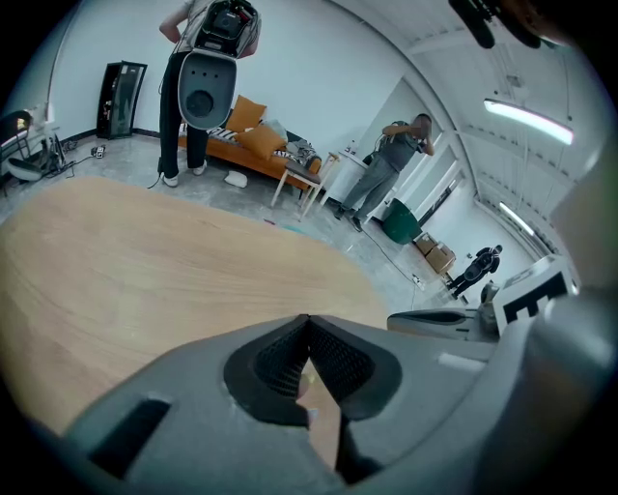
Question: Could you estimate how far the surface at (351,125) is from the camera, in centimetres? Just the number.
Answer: 172.9

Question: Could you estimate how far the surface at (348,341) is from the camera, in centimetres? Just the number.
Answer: 6.9

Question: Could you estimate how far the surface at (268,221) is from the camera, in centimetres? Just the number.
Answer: 114.2

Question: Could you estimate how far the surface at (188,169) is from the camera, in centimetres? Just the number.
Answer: 109.5

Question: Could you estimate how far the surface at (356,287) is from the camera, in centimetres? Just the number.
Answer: 34.1

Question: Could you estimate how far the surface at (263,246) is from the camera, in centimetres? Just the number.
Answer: 29.0

